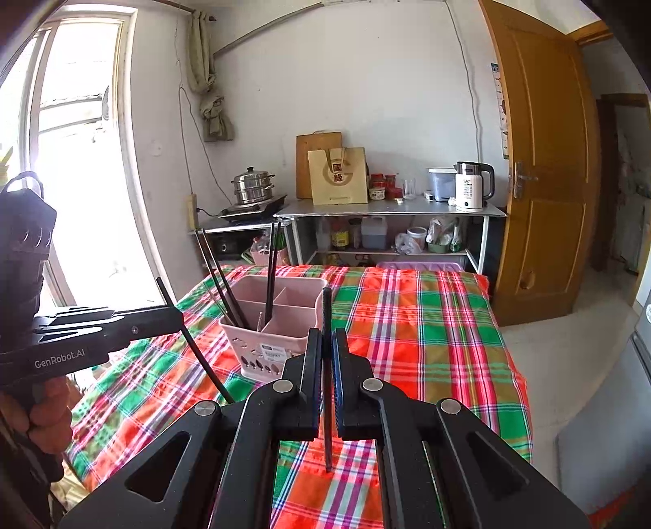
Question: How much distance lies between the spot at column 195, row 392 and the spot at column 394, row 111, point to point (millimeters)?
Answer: about 1650 mm

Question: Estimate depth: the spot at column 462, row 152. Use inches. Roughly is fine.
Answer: about 50 in

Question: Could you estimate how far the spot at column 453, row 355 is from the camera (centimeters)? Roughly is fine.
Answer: about 35 cm

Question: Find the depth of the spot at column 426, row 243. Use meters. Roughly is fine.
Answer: about 1.46 m

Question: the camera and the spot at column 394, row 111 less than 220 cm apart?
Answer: yep

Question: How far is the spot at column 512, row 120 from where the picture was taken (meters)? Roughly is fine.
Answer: about 0.75 m

